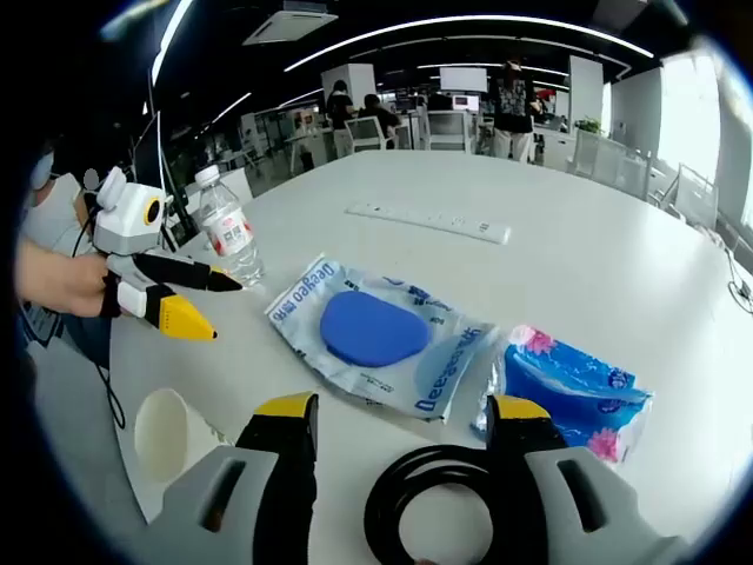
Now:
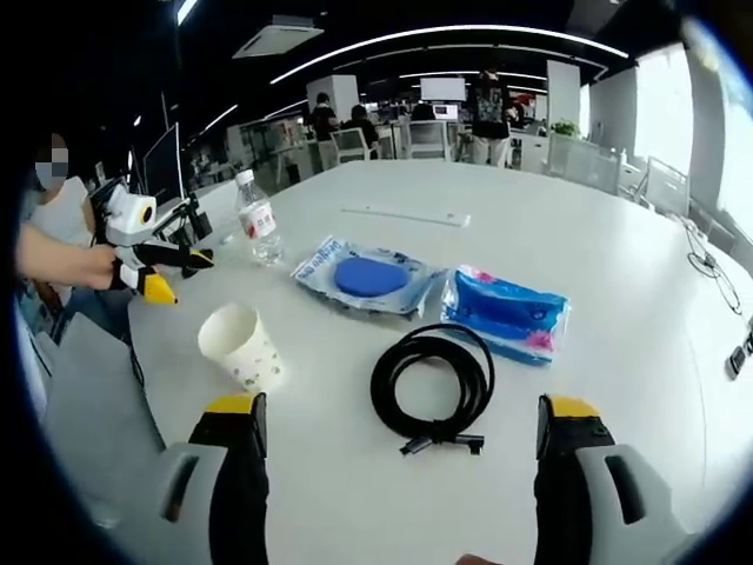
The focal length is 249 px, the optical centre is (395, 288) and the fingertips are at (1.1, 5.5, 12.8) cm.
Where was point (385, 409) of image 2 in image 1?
[383, 551]
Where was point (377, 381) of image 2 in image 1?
[373, 511]
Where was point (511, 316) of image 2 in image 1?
[575, 411]
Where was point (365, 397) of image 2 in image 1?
[355, 528]
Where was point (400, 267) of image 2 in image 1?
[417, 315]
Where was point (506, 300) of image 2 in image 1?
[576, 396]
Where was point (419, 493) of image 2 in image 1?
out of view
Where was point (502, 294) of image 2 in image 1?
[572, 387]
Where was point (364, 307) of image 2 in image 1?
[357, 393]
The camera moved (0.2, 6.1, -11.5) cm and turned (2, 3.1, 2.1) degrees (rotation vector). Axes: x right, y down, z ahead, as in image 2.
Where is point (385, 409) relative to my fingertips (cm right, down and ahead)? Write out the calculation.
Match in image 1: (383, 551)
Lens distortion: too large to triangulate
Depth by eye ≈ 19.4 cm
Right of the camera ≈ -0.9 cm
Down from the camera ≈ 10.3 cm
From the fingertips = (right, down, depth) - fingertips = (-0.9, 10.3, 19.4) - (1.1, 5.5, 12.8) = (-2.0, 4.8, 6.6) cm
Is that point where the fingertips would close? no
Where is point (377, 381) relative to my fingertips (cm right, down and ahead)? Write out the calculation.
Match in image 1: (373, 511)
Lens distortion: too large to triangulate
Depth by eye ≈ 21.6 cm
Right of the camera ≈ -1.7 cm
Down from the camera ≈ 8.5 cm
From the fingertips = (right, down, depth) - fingertips = (-1.7, 8.5, 21.6) - (1.1, 5.5, 12.8) = (-2.8, 3.0, 8.8) cm
Is that point where the fingertips would close? no
